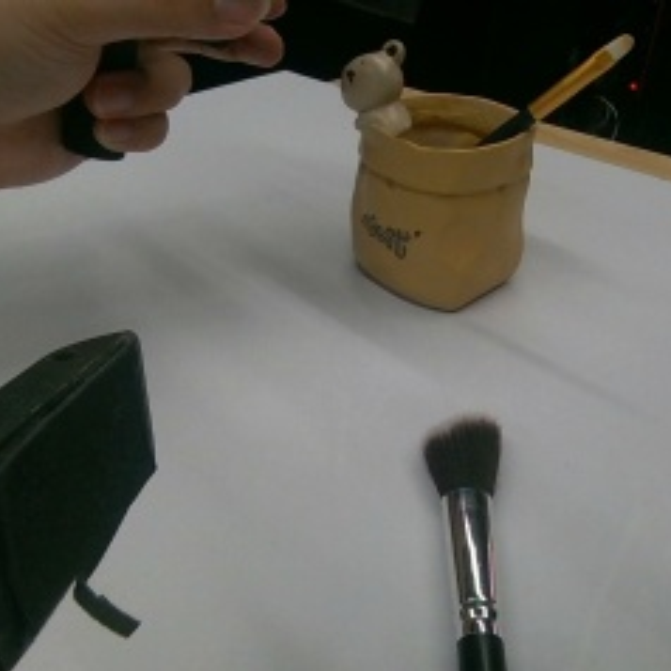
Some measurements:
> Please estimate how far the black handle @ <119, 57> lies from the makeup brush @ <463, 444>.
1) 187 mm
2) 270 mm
1
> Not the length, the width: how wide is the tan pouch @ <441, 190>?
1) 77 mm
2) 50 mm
1
